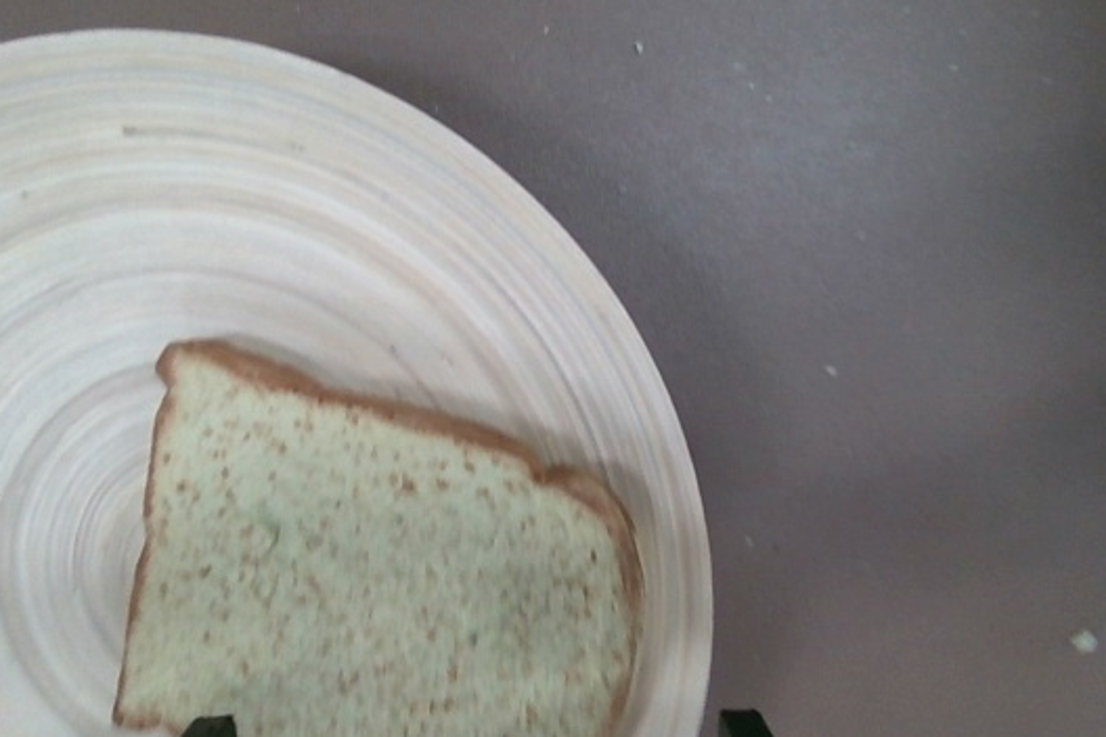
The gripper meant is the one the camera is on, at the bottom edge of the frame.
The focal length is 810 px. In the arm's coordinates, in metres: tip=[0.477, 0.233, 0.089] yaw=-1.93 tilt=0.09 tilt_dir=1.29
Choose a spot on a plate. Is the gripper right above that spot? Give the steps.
Plate: at (28, 218)
Going straight down, the gripper lands at: (503, 648)
Gap right in the image: about -0.120 m
Gap up in the image: about 0.110 m
Image right, in the arm's axes = (cos(yaw), sin(yaw)) = (cos(-1.93), sin(-1.93)) = (-0.352, -0.936)
Image up, in the arm's axes = (-sin(yaw), cos(yaw)) = (0.936, -0.352)
Move = gap right * image right + gap up * image up = -0.120 * (-0.352, -0.936) + 0.110 * (0.936, -0.352) = (0.145, 0.074) m
Target = tip + move = (0.477, 0.233) + (0.145, 0.074) = (0.622, 0.307) m
Distance to move = sqrt(0.145^2 + 0.074^2) = 0.163 m
Lined up (within 0.02 m)? 0.163 >= 0.02, so no
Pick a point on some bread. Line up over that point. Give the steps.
Bread: at (380, 589)
Going straight down, the gripper lands at: (503, 648)
Gap right in the image: about -0.030 m
Gap up in the image: about 0.015 m
Image right, in the arm's axes = (cos(yaw), sin(yaw)) = (cos(-1.93), sin(-1.93)) = (-0.352, -0.936)
Image up, in the arm's axes = (-sin(yaw), cos(yaw)) = (0.936, -0.352)
Move = gap right * image right + gap up * image up = -0.030 * (-0.352, -0.936) + 0.015 * (0.936, -0.352) = (0.025, 0.023) m
Target = tip + move = (0.477, 0.233) + (0.025, 0.023) = (0.502, 0.256) m
Distance to move = sqrt(0.025^2 + 0.023^2) = 0.034 m
Lined up before moving (within 0.02 m)? 0.034 >= 0.02, so no
